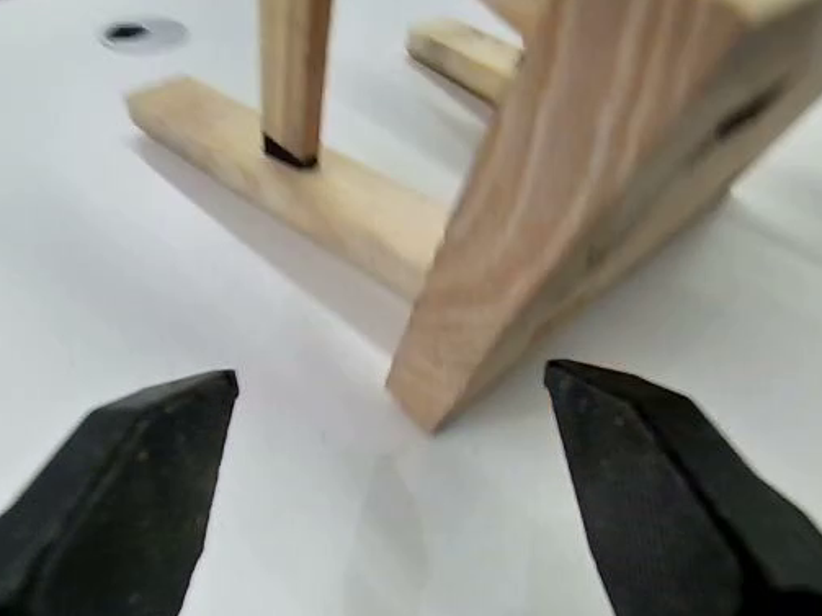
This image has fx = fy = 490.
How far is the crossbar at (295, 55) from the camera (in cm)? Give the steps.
Physical size ≈ 2.6 cm
Opposite edges: (260, 55), (327, 55)
Size in the image = 327 - 260 = 67 px
Depth = focal length · physical size / size in the image = 490 · 2.6 / 67 = 19.0 cm
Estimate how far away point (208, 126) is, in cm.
23.8
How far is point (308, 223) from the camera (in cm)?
21.6
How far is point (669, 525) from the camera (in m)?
0.061
